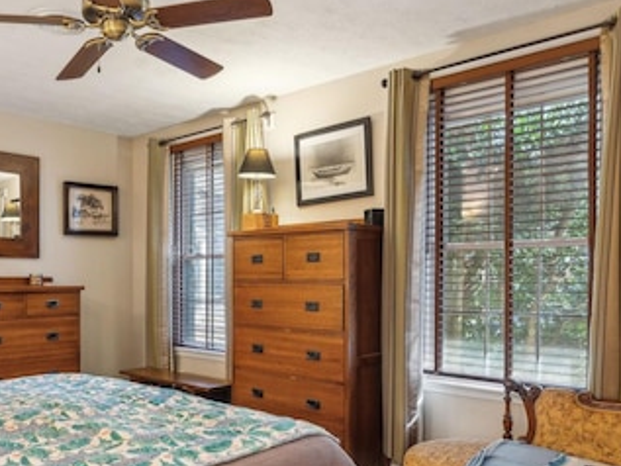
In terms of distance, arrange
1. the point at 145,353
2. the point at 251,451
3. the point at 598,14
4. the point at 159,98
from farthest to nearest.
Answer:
the point at 145,353 → the point at 159,98 → the point at 598,14 → the point at 251,451

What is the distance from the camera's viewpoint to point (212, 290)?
186 inches

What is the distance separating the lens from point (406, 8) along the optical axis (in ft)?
10.2

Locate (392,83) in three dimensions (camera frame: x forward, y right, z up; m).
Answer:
(3.70, 0.46, 0.87)

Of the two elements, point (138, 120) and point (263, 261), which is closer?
point (263, 261)

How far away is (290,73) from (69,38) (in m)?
1.41

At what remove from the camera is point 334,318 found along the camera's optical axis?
3.40 metres

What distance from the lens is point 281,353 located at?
3.62 meters

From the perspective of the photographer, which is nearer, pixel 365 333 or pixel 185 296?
pixel 365 333

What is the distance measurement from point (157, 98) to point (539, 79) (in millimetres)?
2462

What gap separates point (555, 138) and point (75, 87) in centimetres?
298

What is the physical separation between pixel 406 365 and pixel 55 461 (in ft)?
7.47

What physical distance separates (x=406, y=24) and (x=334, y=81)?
913mm

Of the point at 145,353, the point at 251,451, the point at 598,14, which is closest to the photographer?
the point at 251,451

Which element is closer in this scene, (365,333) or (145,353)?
(365,333)

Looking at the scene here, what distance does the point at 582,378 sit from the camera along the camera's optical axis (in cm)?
313

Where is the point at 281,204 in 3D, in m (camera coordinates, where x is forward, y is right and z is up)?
(4.37, -0.24, 0.20)

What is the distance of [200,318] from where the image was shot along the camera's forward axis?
4.80 meters

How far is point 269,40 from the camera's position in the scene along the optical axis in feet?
11.1

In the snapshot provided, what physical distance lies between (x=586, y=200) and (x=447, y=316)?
0.95 metres

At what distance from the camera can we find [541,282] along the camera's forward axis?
331 cm

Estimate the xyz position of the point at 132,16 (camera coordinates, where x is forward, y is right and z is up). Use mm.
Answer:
(2349, -716, 849)

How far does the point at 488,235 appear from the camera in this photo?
3.50m
